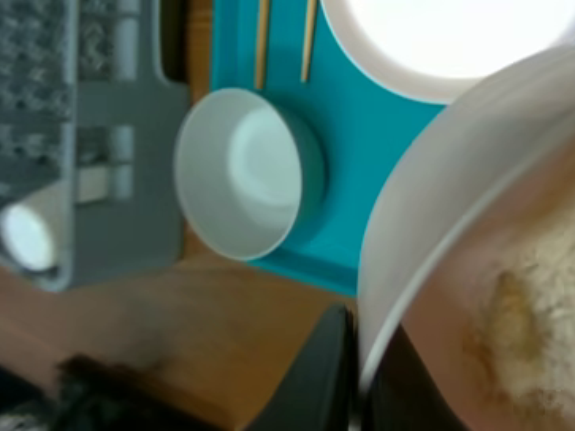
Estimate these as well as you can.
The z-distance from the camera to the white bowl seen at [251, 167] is 409 millimetres.
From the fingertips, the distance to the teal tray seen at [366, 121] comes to 267 millimetres.
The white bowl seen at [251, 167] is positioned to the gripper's left.
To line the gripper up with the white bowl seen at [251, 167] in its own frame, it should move 86 millimetres to the left and 116 millimetres down.
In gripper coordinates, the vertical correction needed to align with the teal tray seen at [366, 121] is 63 millimetres down.
